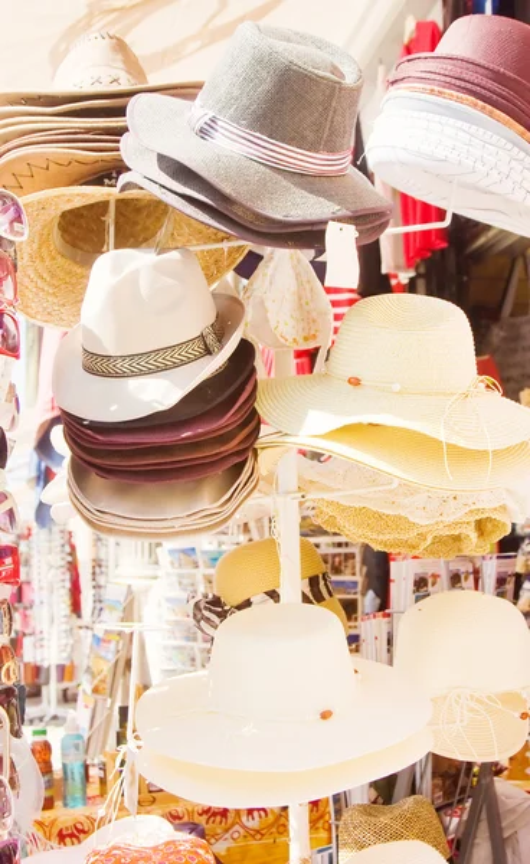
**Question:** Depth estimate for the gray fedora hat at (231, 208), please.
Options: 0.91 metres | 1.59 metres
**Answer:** 1.59 metres

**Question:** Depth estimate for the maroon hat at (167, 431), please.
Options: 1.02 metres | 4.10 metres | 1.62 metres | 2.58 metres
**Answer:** 1.62 metres

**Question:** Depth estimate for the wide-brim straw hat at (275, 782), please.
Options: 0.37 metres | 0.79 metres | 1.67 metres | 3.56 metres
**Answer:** 1.67 metres

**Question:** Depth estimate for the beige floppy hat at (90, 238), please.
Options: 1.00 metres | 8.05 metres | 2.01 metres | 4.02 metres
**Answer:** 2.01 metres

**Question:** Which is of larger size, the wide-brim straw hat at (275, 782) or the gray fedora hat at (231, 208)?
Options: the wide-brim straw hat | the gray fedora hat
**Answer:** the wide-brim straw hat

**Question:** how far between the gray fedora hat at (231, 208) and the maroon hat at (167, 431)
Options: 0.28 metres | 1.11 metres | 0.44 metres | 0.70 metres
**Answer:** 0.28 metres

